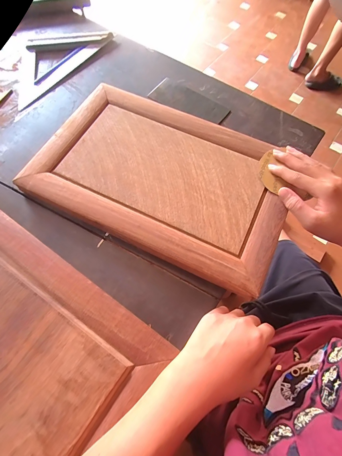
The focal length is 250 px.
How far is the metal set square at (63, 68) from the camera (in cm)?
50.6
